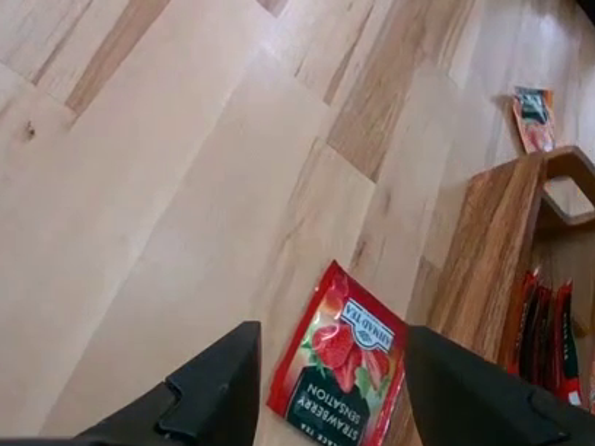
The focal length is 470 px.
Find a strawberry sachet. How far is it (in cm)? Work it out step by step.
Position in the image: (340, 363)
Edge pixels: (315, 440), (383, 304)
Apparent span = √((383 − 315)² + (440 − 304)²) = 152 px
Real span ≈ 7.4 cm
Depth = focal length × real span ÷ apparent span = 470 × 7.4 ÷ 152 = 22.9 cm
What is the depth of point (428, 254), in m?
0.27
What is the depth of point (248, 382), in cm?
8.5
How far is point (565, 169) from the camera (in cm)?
26.6
